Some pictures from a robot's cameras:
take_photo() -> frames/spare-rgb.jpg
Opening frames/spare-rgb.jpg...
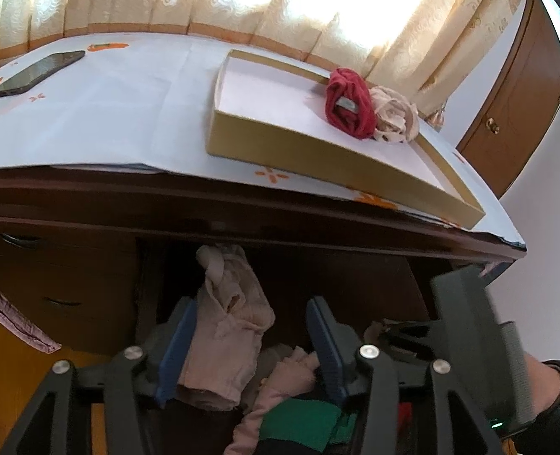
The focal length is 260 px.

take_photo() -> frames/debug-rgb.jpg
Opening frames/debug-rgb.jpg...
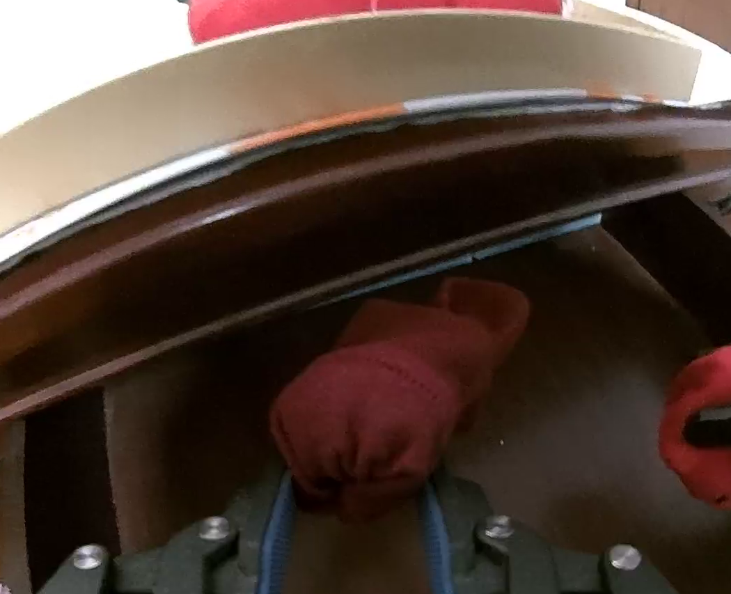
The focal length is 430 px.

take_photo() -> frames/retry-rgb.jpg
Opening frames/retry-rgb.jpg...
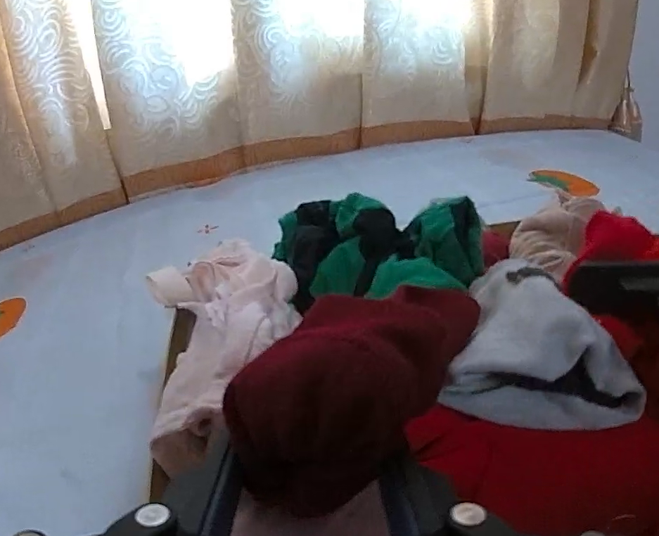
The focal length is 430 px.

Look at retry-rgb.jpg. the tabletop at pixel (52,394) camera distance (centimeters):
21.3
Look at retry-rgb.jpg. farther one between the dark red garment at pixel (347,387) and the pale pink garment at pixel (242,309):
pale pink garment
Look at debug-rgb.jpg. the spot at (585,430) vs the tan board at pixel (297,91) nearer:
tan board at pixel (297,91)
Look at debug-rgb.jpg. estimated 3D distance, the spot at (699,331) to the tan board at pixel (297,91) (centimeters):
31.9
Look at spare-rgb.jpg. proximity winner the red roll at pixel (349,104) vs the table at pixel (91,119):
table
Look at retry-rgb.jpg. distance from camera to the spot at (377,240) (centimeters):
19.4
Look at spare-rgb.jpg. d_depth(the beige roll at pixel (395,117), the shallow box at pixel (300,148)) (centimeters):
10.8
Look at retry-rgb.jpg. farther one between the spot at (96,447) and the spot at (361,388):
spot at (96,447)
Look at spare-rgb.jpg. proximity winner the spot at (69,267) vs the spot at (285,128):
spot at (285,128)
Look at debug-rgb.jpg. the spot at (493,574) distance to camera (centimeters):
6.1
